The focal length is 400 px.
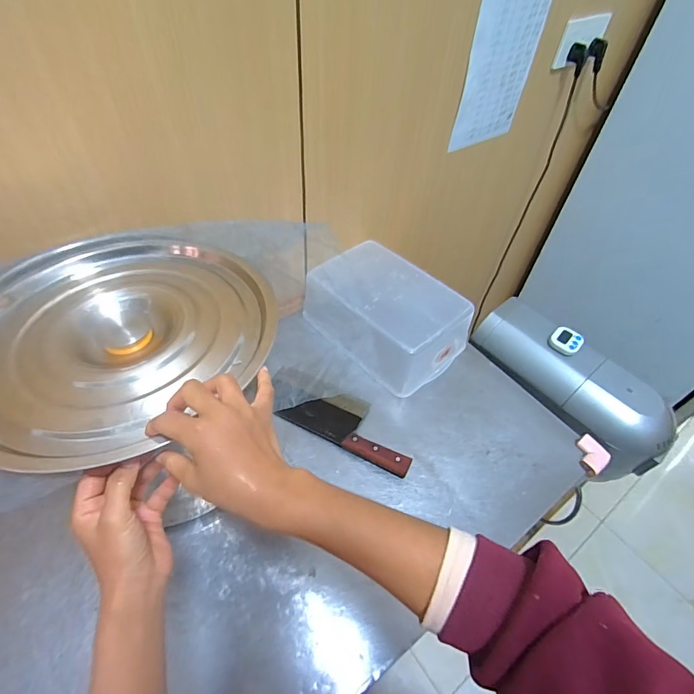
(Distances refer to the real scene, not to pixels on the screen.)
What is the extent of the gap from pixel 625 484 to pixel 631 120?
126.4 cm

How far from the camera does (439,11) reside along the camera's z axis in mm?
636

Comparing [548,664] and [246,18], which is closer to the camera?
[548,664]

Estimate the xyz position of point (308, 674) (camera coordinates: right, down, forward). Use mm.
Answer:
(-47, 398, 485)

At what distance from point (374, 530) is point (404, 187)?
749 mm

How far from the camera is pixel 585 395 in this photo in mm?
841

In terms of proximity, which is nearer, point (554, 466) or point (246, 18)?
point (246, 18)

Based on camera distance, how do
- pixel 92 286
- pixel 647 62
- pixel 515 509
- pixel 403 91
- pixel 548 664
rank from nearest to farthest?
pixel 548 664 < pixel 92 286 < pixel 515 509 < pixel 403 91 < pixel 647 62

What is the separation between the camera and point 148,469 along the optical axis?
0.376 meters

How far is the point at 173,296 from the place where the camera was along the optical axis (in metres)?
0.452

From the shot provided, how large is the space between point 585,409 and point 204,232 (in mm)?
813

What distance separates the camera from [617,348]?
1.434 meters

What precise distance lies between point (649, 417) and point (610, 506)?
0.749 m

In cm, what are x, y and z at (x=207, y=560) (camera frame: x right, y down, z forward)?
(-19.4, 29.8, 55.4)

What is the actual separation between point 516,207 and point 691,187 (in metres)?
0.569

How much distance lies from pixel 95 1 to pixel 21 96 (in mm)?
124

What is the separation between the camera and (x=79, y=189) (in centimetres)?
50.5

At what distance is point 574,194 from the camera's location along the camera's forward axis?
1632mm

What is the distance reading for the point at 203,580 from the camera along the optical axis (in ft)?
1.769

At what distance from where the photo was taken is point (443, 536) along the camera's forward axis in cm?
28.8

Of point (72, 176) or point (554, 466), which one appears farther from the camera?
point (554, 466)

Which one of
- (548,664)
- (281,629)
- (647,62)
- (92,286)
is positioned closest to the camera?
(548,664)

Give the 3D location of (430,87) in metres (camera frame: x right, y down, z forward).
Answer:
(0.151, -0.465, 0.717)
